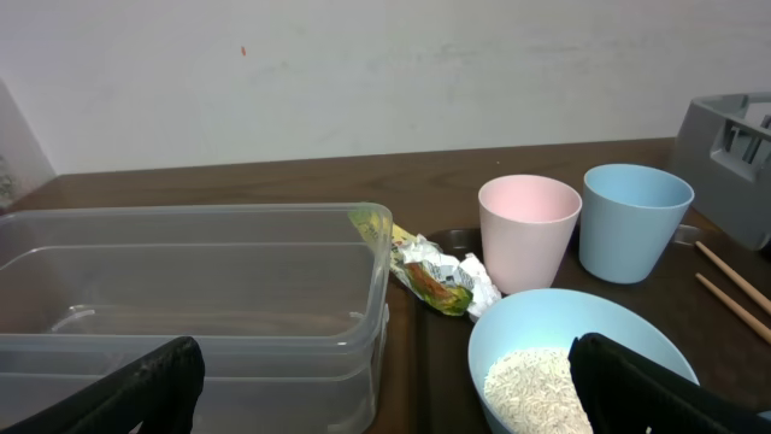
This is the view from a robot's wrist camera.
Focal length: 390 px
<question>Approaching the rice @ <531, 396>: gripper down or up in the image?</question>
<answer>Down</answer>
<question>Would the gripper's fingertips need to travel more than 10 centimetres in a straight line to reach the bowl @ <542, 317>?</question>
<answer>Yes</answer>
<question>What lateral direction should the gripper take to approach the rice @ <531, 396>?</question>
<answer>Right</answer>
